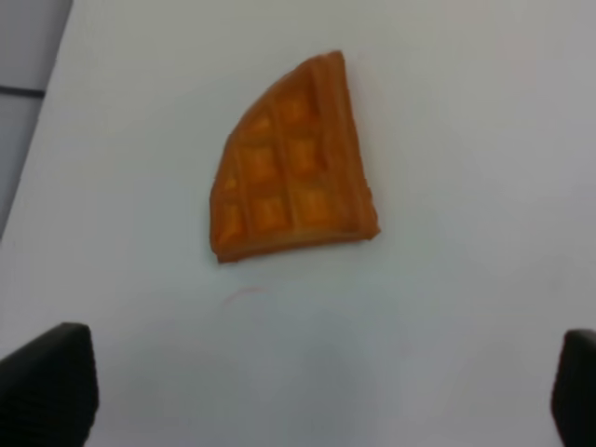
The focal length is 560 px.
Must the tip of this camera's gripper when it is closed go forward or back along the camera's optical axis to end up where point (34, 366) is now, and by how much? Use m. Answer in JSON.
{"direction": "back", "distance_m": 0.024}

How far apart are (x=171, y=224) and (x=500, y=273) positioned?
159 mm

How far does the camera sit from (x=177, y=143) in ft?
0.926

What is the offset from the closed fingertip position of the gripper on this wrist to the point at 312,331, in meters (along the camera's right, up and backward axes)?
(0.001, -0.020, -0.145)

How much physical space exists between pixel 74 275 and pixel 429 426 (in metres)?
0.201

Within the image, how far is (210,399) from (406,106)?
175mm

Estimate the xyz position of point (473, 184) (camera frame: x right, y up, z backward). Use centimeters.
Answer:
(7.1, 1.7, -23.6)

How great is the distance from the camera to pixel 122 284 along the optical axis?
0.302 m

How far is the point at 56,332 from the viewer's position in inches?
4.56

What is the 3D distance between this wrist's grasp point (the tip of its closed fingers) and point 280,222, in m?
0.120

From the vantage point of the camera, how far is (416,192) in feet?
0.803

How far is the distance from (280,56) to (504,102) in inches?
3.97

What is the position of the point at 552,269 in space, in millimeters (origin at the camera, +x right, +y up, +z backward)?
(101, -17, -230)

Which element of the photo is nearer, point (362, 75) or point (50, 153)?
point (362, 75)

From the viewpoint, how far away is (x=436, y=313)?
0.248 meters

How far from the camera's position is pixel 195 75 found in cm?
27.4

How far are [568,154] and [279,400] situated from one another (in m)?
0.171

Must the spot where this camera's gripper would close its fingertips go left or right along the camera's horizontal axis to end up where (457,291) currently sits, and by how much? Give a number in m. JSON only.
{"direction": "right", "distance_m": 0.063}

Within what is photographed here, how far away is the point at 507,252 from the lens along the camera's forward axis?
235 mm

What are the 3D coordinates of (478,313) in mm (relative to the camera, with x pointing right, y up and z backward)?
(75, -37, -242)

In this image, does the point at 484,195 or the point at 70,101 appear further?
the point at 70,101

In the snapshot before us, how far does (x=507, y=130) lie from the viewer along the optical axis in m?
0.229

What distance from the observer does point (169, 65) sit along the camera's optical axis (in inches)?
10.94

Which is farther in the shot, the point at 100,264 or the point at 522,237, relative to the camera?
the point at 100,264

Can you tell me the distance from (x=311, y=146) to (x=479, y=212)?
7.5 cm
